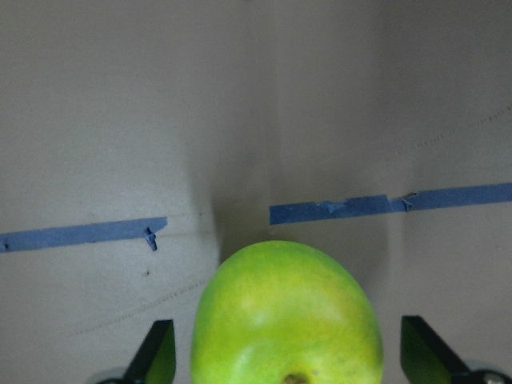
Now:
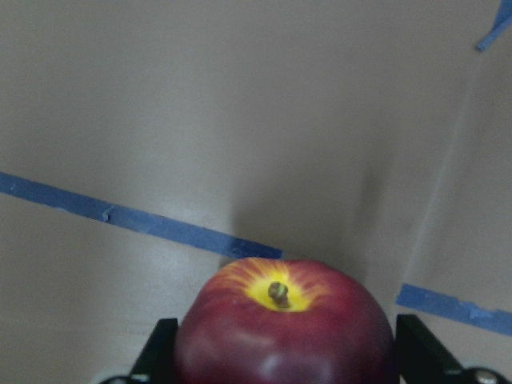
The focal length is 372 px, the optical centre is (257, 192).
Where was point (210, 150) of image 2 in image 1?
[68, 156]
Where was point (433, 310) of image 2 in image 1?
[300, 218]
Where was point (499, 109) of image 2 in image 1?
[282, 40]
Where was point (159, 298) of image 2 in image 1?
[82, 297]
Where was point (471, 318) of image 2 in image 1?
[331, 212]
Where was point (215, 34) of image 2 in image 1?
[28, 56]
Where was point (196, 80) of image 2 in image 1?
[29, 101]
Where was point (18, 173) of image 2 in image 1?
out of view
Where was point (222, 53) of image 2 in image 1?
[41, 70]
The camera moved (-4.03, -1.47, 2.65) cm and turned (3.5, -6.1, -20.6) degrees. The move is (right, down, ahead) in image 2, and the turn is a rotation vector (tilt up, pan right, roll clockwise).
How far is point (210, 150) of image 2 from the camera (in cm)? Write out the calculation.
Match in image 1: (68, 156)
Lens distortion: small
Corrected for the turn = (68, 156) rotated by (-3.5, 6.1, 20.6) degrees = (135, 126)
Parallax in x = 135 - 210 = -75 px
Pixels from centre = 135 - 257 = -122 px
Depth = (focal length · move right - pixels from centre · move ahead) / parallax = (372 · (-4.03) - (-122) · 2.65) / (-75) = (-1499.16 - (-323.3)) / (-75) = -1175.86 / (-75) = 15.7 cm
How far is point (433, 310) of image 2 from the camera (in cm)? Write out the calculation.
Match in image 1: (300, 218)
Lens distortion: small
Corrected for the turn = (300, 218) rotated by (-3.5, 6.1, 20.6) degrees = (324, 262)
Parallax in x = 324 - 433 = -109 px
Pixels from centre = 324 - 257 = 67 px
Depth = (focal length · move right - pixels from centre · move ahead) / parallax = (372 · (-4.03) - 67 · 2.65) / (-109) = (-1499.16 - 177.55) / (-109) = -1676.71 / (-109) = 15.4 cm
